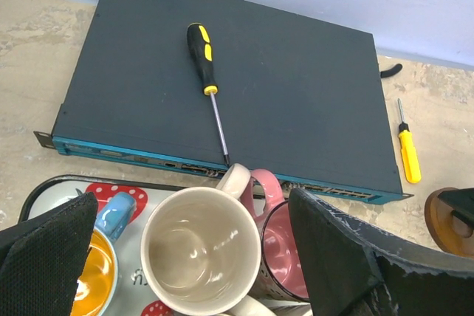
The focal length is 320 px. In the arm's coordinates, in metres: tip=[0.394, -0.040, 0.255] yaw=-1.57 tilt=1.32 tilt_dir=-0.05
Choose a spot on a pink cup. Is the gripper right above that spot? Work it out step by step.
Pink cup: at (281, 289)
Where the gripper would land: (157, 258)
Error right in the image ≈ 0.093 m
Error up in the image ≈ -0.034 m
Image right, in the arm's axes = (cos(yaw), sin(yaw)) = (cos(-1.57), sin(-1.57)) = (0.001, -1.000)
Image up, in the arm's axes = (-sin(yaw), cos(yaw)) = (1.000, 0.001)
Move = error right × image right + error up × image up = 0.093 × (0.001, -1.000) + (-0.034) × (1.000, 0.001) = (-0.034, -0.093) m
New position = tip + move = (0.394, -0.040) + (-0.034, -0.093) = (0.360, -0.133) m
Length of the move = √((-0.034)² + (-0.093)²) = 0.099 m
Lined up (within 0.02 m)? 0.099 ≥ 0.02, so no
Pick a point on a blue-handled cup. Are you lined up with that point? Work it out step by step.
Blue-handled cup: at (99, 277)
Where the gripper would land: (157, 258)
Error right in the image ≈ -0.049 m
Error up in the image ≈ -0.027 m
Image right, in the arm's axes = (cos(yaw), sin(yaw)) = (cos(-1.57), sin(-1.57)) = (0.001, -1.000)
Image up, in the arm's axes = (-sin(yaw), cos(yaw)) = (1.000, 0.001)
Move = error right × image right + error up × image up = -0.049 × (0.001, -1.000) + (-0.027) × (1.000, 0.001) = (-0.027, 0.049) m
New position = tip + move = (0.394, -0.040) + (-0.027, 0.049) = (0.367, 0.009) m
Length of the move = √((-0.027)² + 0.049²) = 0.056 m
Lined up (within 0.02 m)? 0.056 ≥ 0.02, so no
